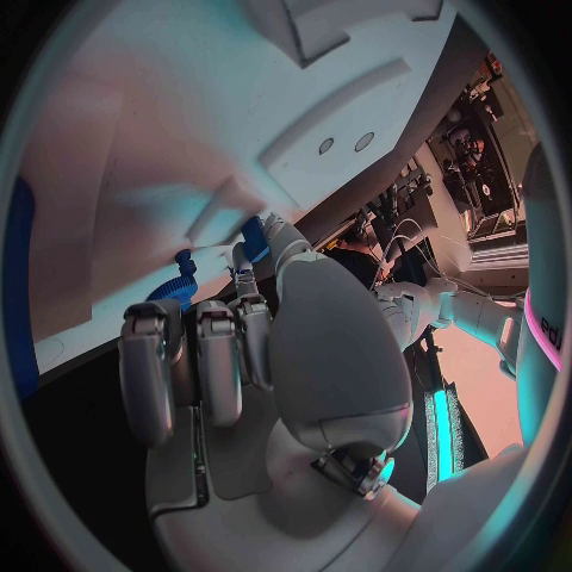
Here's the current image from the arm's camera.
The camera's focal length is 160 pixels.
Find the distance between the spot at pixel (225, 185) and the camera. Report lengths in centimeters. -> roughly 8.5 centimeters
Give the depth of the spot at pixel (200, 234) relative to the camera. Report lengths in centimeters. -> roughly 9.9 centimeters
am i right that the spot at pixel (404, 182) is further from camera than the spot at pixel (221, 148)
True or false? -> true
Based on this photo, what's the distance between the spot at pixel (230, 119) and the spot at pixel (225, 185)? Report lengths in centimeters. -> roughly 3.5 centimeters
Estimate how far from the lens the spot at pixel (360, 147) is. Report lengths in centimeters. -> roughly 11.4 centimeters
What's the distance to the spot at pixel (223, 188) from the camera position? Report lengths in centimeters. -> roughly 8.5 centimeters
